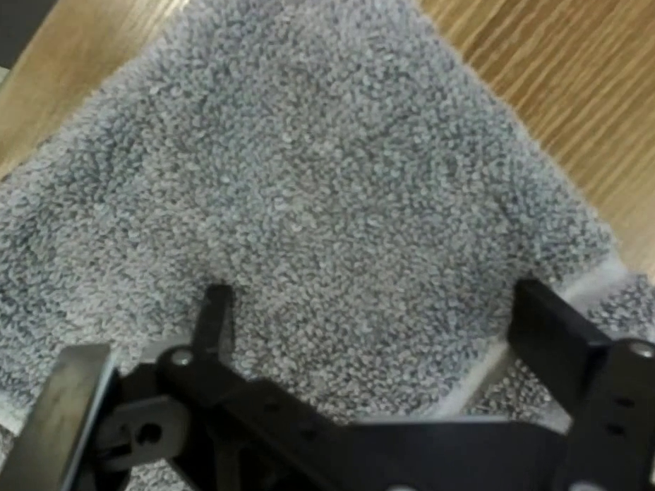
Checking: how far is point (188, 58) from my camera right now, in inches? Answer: Around 5.8 in
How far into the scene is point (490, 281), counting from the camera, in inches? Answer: Around 6.4 in
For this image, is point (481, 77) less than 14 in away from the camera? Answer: Yes
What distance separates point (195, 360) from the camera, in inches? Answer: Around 4.3 in
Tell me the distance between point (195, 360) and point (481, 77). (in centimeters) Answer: Around 12.3 cm
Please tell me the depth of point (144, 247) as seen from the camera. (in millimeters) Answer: Around 153 mm
